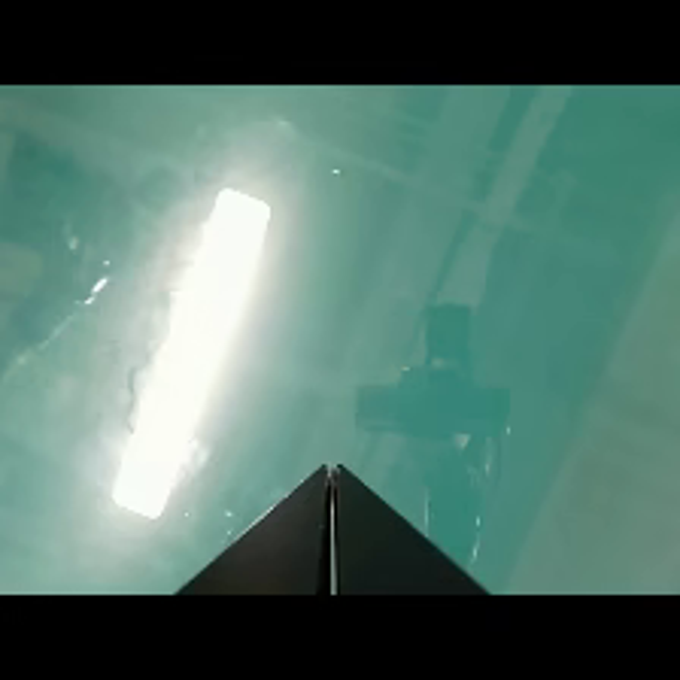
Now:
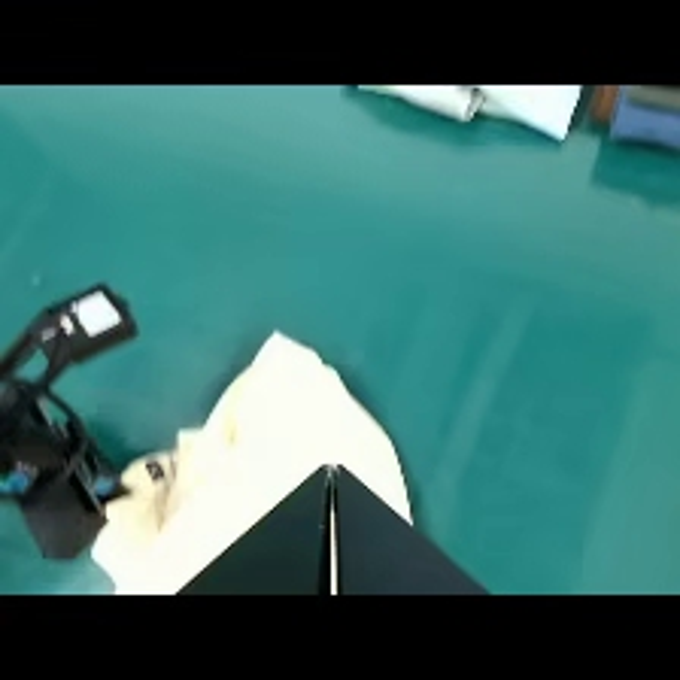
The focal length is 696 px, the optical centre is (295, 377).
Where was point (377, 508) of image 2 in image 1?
on the gripper
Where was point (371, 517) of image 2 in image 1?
on the gripper
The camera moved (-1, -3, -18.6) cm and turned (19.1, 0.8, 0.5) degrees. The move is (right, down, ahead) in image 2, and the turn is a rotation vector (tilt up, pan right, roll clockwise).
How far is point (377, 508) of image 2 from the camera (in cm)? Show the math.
Same point in image 1: it moves with the camera, so can't triangulate
Estimated depth ~ 14.0 cm
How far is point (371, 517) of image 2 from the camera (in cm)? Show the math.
Same point in image 1: it moves with the camera, so can't triangulate
Estimated depth ~ 13.5 cm
